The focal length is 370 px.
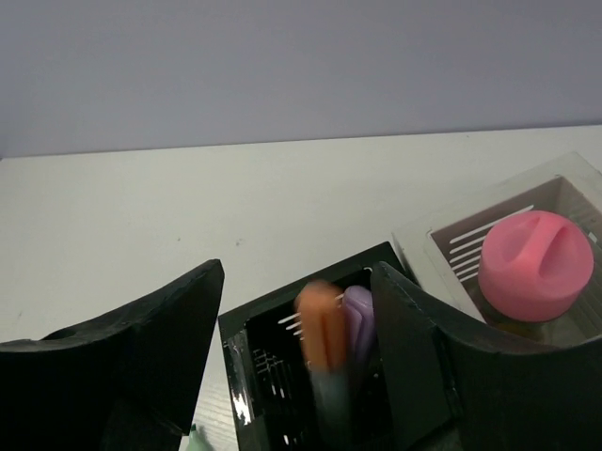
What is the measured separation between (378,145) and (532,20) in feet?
0.58

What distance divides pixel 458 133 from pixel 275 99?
200 mm

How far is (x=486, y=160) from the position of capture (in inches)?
14.13

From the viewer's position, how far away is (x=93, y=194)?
0.53 meters

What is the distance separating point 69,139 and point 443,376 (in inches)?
26.18

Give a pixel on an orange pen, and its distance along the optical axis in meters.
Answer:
(323,329), 0.178 meters

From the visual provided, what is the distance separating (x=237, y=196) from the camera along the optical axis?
438 millimetres

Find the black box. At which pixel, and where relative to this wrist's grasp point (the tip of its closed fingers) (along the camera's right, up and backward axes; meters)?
(240,376), offset (-0.029, -0.058, -0.036)

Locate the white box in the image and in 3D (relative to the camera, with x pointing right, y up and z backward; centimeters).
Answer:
[489, 193], at (9.7, 1.6, -19.7)

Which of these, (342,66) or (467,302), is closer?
(467,302)

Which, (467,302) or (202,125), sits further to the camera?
(202,125)

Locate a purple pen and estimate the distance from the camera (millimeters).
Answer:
(359, 315), 190 millimeters

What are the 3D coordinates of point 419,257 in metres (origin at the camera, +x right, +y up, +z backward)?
(0.057, -0.018, -0.190)

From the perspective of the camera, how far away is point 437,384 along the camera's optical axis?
0.07 m

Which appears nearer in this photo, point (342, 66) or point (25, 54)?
point (342, 66)

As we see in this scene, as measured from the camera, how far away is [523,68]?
0.31 metres

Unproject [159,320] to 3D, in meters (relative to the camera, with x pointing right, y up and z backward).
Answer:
(-0.037, -0.024, -0.091)

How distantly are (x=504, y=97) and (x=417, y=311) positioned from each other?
0.33 meters

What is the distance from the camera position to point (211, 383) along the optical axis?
12.75 inches

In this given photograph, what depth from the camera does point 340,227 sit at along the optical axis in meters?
0.37

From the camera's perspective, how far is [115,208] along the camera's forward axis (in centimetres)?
49.8
